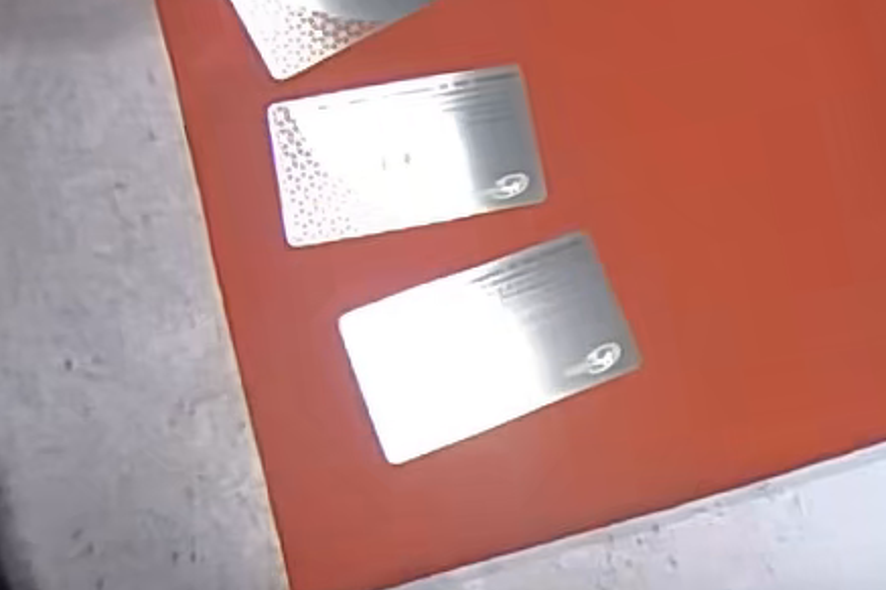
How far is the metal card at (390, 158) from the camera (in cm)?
39.1
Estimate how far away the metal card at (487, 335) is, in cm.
37.7
